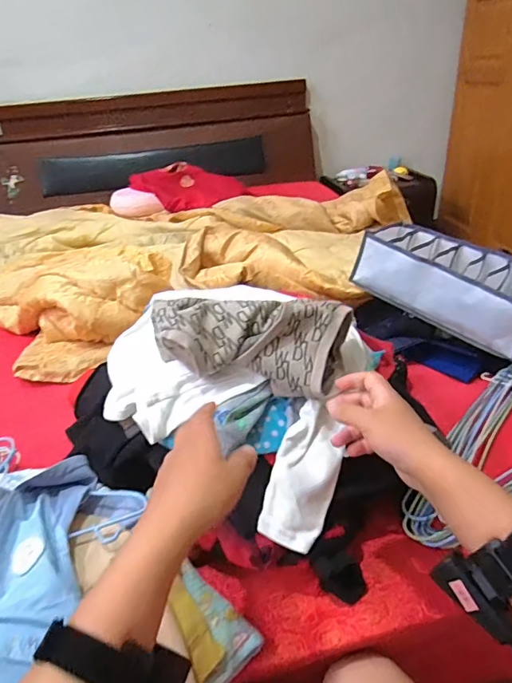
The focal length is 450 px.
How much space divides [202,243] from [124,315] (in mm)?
271

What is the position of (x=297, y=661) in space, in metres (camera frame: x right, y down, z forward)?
(0.044, 0.346, 0.491)

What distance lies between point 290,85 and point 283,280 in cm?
156.2

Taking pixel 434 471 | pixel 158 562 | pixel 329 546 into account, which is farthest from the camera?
pixel 329 546

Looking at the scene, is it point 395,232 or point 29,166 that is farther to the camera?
point 29,166

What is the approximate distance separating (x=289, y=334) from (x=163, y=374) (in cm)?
18.1

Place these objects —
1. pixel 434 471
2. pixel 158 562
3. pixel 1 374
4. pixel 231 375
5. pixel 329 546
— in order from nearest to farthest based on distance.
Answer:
pixel 158 562 → pixel 434 471 → pixel 329 546 → pixel 231 375 → pixel 1 374

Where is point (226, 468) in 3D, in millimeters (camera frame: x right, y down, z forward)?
(-24, 101, 361)

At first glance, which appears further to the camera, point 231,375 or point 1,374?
point 1,374

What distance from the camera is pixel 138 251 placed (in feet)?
3.758

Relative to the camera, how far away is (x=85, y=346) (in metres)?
1.030

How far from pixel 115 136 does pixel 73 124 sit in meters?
0.195

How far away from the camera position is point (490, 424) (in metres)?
0.767

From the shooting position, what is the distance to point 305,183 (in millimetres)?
2410

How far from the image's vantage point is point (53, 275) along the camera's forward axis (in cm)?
106.5

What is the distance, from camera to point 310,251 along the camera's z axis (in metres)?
1.480

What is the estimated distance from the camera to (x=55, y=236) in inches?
65.65

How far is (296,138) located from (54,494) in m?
2.163

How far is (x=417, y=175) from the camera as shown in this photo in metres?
2.330

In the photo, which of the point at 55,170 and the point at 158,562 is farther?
the point at 55,170

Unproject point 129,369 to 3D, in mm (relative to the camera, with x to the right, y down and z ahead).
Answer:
(-182, 40, 652)

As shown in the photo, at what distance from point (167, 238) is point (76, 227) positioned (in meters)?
0.534

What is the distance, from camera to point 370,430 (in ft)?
1.373
